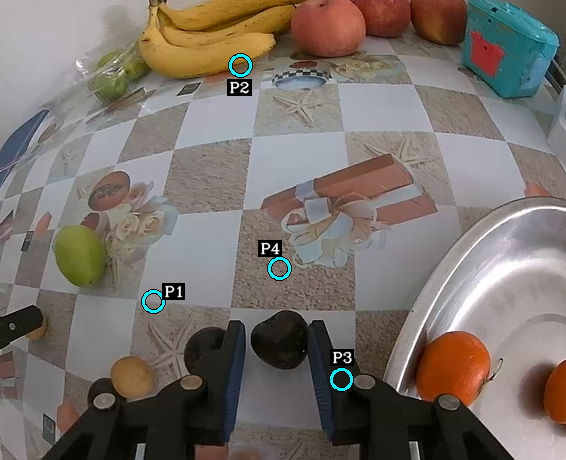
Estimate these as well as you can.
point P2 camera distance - 0.26 m.
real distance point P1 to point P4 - 0.08 m.
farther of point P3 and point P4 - Point P4.
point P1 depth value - 0.16 m.
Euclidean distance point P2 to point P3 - 0.29 m.
